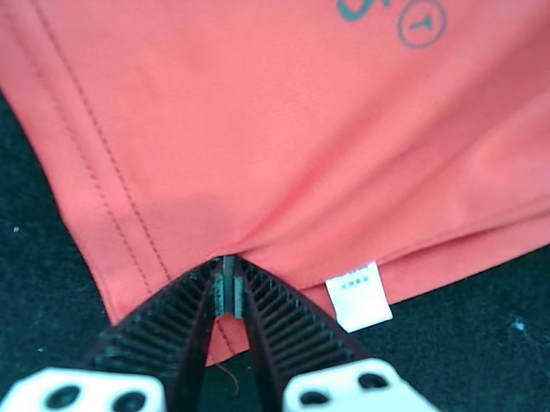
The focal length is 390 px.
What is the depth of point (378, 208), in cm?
13.6
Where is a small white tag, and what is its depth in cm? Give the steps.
Pixel: (356, 292)
Endpoints: (350, 272), (367, 326)
Span in pixels = √((367 - 350)² + (326 - 272)²) = 57 px
Physical span ≈ 2.1 cm
Depth = focal length · physical span / span in pixels = 390 · 2.1 / 57 = 14.4 cm
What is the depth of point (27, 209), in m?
0.125
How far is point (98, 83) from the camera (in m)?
0.116
